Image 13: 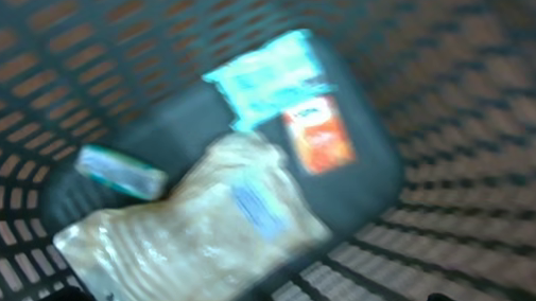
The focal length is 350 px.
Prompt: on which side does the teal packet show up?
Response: left

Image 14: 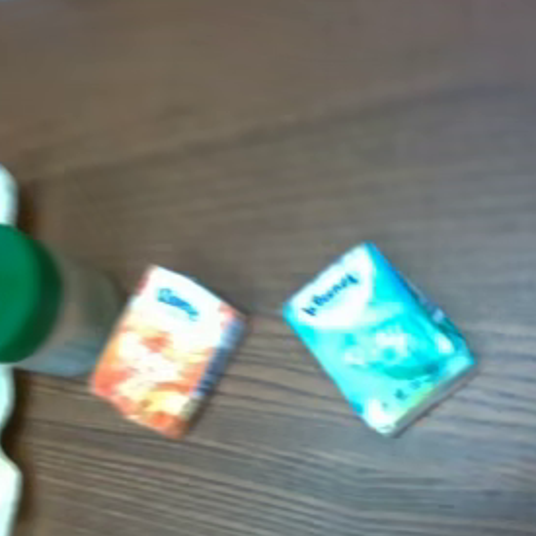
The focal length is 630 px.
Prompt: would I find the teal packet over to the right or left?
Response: right

